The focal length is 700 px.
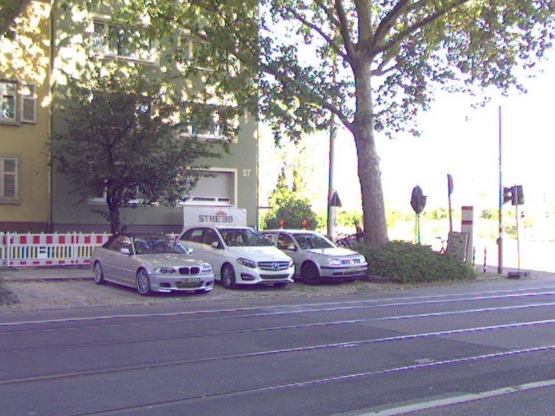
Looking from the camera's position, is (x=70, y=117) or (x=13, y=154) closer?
(x=70, y=117)

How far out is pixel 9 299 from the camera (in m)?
13.5

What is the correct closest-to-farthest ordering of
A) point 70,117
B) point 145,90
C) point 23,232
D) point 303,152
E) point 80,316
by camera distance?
point 80,316, point 23,232, point 70,117, point 145,90, point 303,152

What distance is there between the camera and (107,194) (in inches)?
1135

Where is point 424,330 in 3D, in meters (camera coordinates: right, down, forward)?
(1.92, 1.55, 9.37)

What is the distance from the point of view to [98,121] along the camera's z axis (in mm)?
23720

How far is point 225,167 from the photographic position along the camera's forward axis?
32435 millimetres

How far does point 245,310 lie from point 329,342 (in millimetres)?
3144

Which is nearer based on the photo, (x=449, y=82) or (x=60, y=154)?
(x=60, y=154)

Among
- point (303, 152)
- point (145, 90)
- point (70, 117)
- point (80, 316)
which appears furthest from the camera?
point (303, 152)

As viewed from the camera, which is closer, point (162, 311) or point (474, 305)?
point (162, 311)

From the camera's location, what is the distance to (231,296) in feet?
48.5

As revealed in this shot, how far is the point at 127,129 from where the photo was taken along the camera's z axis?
29.1m

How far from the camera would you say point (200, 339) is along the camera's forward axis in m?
8.41

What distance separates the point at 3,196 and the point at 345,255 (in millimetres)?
14348

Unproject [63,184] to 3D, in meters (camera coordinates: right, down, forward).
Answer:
(-8.53, -0.89, 27.35)

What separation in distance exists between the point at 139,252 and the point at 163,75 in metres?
15.5

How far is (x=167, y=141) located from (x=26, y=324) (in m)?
16.3

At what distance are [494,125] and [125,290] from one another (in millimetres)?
14993

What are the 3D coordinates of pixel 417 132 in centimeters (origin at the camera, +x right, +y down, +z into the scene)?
(510, -268, 2644)

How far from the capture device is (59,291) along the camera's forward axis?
588 inches

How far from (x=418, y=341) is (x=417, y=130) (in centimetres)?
1871

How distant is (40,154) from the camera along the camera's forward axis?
89.4 feet
